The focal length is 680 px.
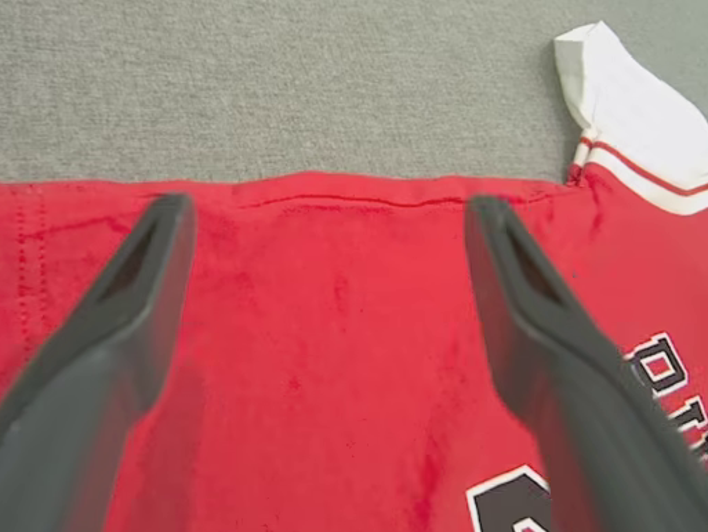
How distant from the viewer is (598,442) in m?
0.07

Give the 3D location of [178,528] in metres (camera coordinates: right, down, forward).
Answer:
(-0.043, 0.065, 0.173)

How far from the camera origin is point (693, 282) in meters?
0.34

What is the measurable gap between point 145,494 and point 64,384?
0.11 meters

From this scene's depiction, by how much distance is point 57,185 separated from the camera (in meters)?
0.18

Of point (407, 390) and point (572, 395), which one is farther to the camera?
point (407, 390)

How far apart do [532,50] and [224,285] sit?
0.763 ft

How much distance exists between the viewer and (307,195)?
22.2 cm

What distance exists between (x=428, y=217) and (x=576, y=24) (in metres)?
0.21

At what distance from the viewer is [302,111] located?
238 millimetres

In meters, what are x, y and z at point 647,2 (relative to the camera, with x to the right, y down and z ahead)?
(0.216, -0.193, 0.485)

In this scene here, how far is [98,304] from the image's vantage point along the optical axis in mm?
81

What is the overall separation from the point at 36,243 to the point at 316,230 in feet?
0.28

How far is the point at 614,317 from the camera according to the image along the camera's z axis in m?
0.30

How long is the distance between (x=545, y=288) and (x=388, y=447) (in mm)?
140

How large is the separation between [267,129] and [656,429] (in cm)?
17.8

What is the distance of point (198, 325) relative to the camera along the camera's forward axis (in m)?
0.19

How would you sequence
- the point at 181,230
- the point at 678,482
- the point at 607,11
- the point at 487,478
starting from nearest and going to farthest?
the point at 678,482
the point at 181,230
the point at 487,478
the point at 607,11

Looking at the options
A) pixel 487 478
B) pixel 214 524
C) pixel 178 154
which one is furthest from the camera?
pixel 487 478

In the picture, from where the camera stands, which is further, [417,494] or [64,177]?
[417,494]

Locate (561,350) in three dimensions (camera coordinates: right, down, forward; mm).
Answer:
(23, 9, 79)

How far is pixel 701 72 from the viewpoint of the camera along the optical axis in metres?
0.48

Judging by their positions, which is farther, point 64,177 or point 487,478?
point 487,478
